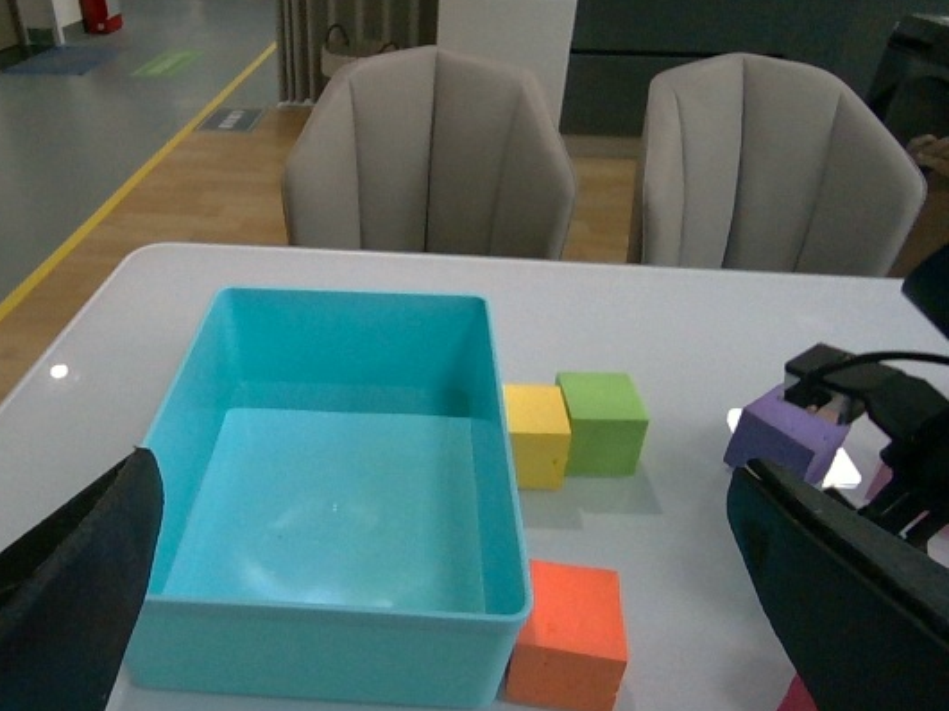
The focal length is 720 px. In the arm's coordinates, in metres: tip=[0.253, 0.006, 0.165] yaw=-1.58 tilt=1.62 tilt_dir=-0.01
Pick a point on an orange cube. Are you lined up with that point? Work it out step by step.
Orange cube: pixel (568, 659)
Where the gripper would land if lowered straight down: below the image
Error right in the image ~ 0.106 m
Error up in the image ~ 0.185 m
Image right, in the arm's axes = (cos(yaw), sin(yaw)) = (cos(-1.58), sin(-1.58)) = (-0.009, -1.000)
Image up, in the arm's axes = (-sin(yaw), cos(yaw)) = (1.000, -0.009)
Move = error right * image right + error up * image up = 0.106 * (-0.009, -1.000) + 0.185 * (1.000, -0.009) = (0.184, -0.108) m
New position = tip + move = (0.253, 0.006) + (0.184, -0.108) = (0.437, -0.102) m
Distance to move = sqrt(0.184**2 + (-0.108)**2) = 0.213 m
Lined up (within 0.02 m)? 0.213 >= 0.02, so no
